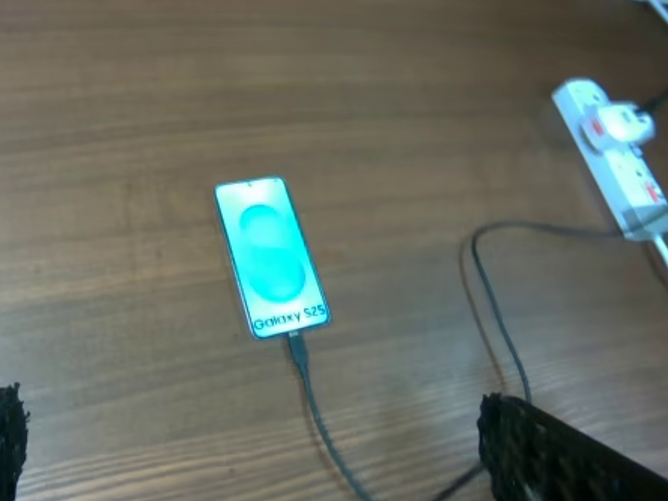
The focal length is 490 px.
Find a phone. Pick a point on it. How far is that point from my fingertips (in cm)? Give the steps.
Where the fingertips would meet: pixel (258, 417), depth ≈ 9.5 cm
Phone: pixel (277, 276), depth ≈ 42.6 cm
Ahead = object depth - fingertip depth = 42.6 - 9.5 = 33.1 cm
Right of the fingertips ≈ 1.3 cm
Down from the fingertips ≈ -0.6 cm
Distance = √(ahead² + right² + down²) = √(33.1² + 1.3² + (-0.6)²) = 33.1 cm
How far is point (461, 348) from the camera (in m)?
0.44
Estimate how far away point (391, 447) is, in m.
0.39
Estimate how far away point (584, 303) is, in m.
0.49
